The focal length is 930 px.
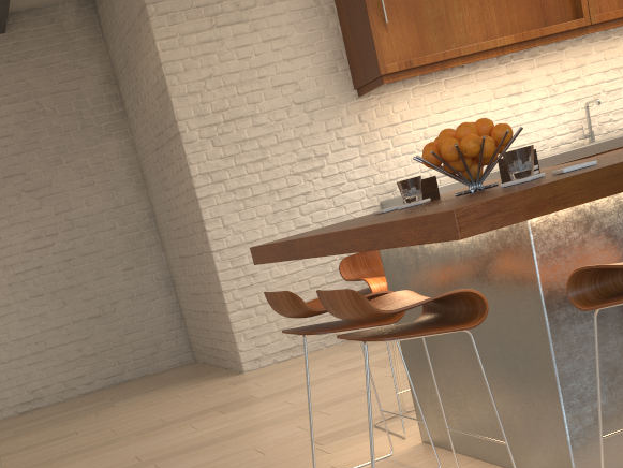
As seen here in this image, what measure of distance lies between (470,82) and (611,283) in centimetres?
498

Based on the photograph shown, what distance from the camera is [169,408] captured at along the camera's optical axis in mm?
6043

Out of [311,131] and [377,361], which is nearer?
[377,361]

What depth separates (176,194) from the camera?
284 inches

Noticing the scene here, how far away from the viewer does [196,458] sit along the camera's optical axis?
174 inches

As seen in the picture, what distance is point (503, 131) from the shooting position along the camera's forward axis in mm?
3206

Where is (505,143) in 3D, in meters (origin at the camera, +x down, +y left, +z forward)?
(-0.28, -0.62, 3.22)

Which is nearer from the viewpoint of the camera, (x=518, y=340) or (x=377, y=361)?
(x=518, y=340)

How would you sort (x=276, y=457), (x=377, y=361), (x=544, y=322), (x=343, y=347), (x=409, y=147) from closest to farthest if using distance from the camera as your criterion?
(x=544, y=322)
(x=276, y=457)
(x=377, y=361)
(x=343, y=347)
(x=409, y=147)

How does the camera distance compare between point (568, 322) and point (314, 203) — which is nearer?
point (568, 322)

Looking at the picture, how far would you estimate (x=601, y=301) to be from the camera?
258 centimetres

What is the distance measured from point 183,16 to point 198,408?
2.66m

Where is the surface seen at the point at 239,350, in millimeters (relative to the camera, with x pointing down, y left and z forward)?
(816, 512, 6712)

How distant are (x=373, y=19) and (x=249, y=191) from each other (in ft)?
4.48

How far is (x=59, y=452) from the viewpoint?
5464 mm

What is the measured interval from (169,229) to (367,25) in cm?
220

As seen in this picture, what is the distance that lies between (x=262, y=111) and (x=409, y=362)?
353 centimetres

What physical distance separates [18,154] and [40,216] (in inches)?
19.9

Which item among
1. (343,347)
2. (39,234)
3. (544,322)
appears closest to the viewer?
(544,322)

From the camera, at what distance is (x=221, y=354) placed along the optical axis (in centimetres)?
720

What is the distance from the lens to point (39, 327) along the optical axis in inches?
304

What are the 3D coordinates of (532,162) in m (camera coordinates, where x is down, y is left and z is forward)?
(-0.19, -0.63, 2.87)

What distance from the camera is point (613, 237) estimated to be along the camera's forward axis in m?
2.86
